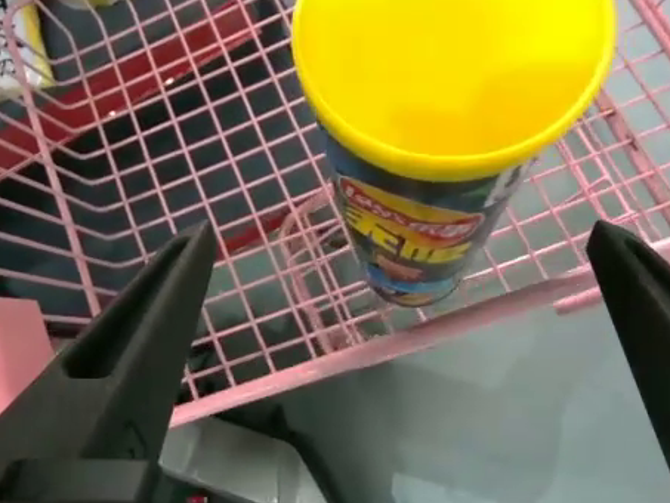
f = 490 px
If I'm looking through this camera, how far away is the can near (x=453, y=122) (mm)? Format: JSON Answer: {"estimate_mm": 102}
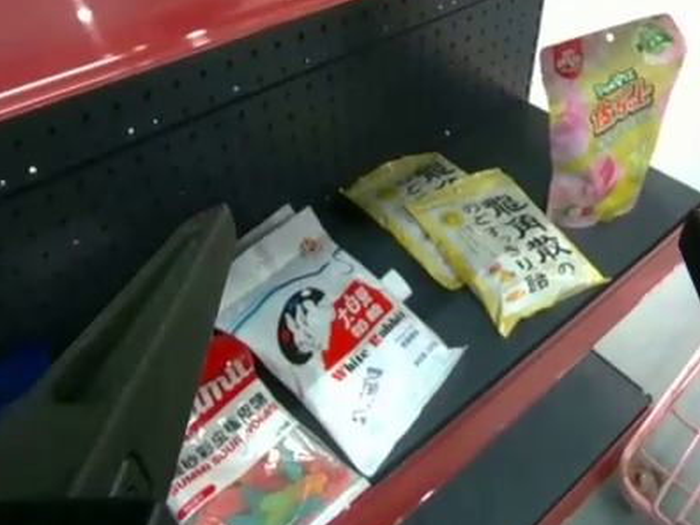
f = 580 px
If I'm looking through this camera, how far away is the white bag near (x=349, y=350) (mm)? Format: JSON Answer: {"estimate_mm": 491}
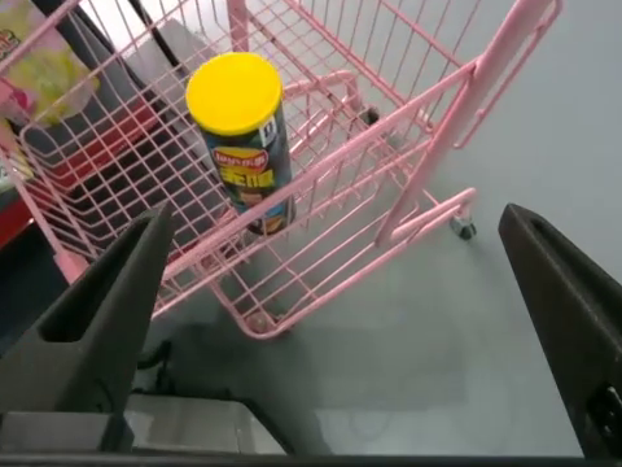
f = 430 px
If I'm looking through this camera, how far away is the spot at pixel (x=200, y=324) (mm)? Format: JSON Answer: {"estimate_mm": 1026}
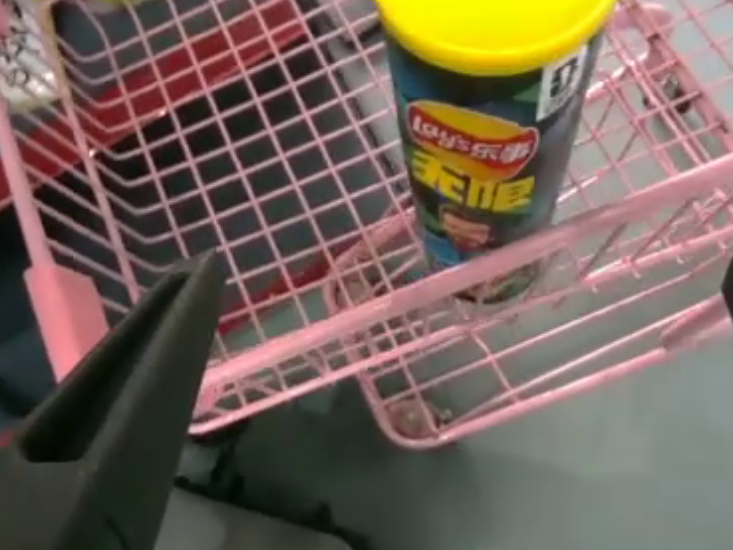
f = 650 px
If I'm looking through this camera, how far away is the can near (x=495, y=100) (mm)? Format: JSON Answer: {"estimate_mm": 185}
